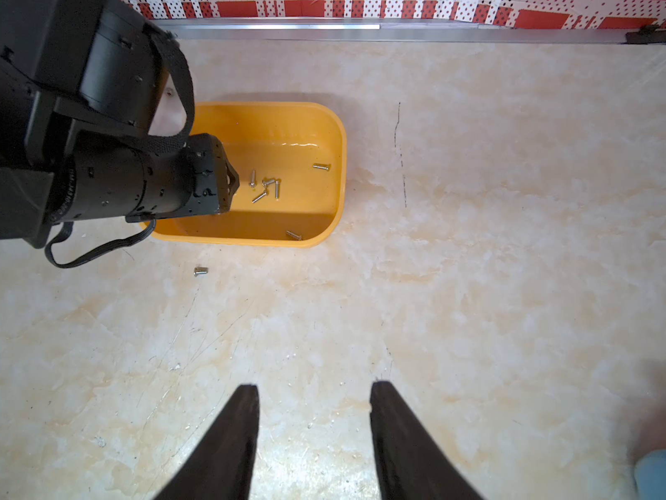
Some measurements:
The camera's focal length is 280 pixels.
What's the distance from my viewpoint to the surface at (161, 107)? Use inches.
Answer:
7.3 inches.
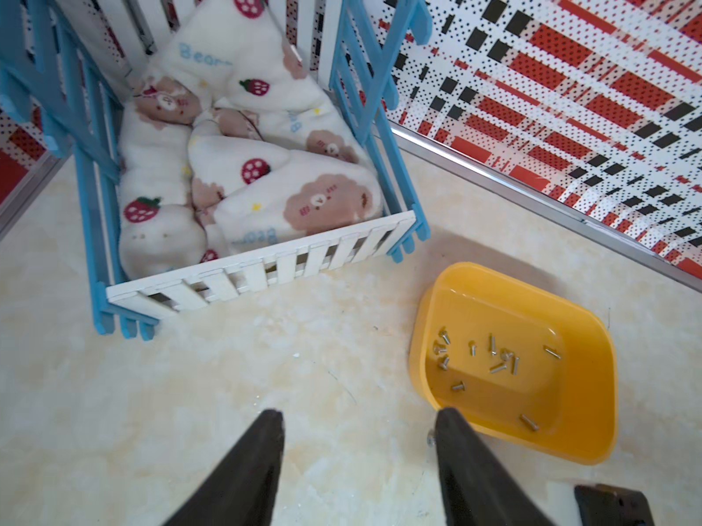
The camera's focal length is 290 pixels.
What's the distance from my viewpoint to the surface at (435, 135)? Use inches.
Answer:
19.5 inches.
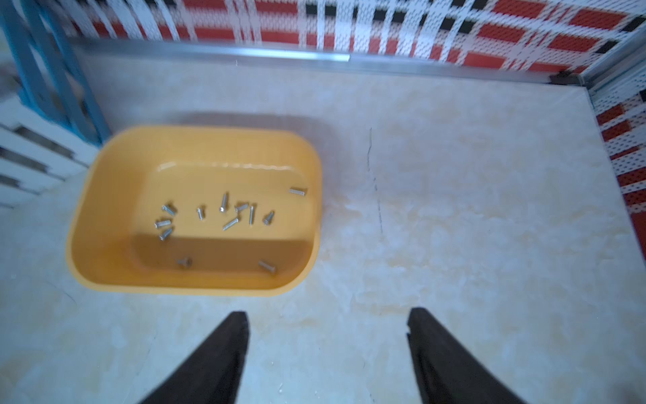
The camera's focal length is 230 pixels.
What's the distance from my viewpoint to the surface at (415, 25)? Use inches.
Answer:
14.7 inches.
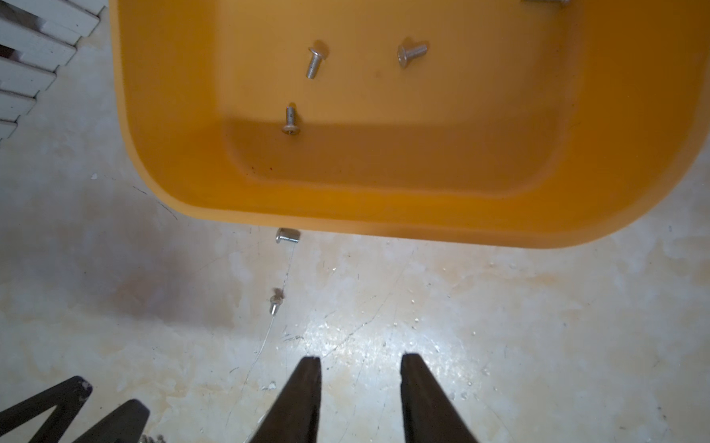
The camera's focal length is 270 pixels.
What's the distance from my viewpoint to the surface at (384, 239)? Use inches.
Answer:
7.2 inches.
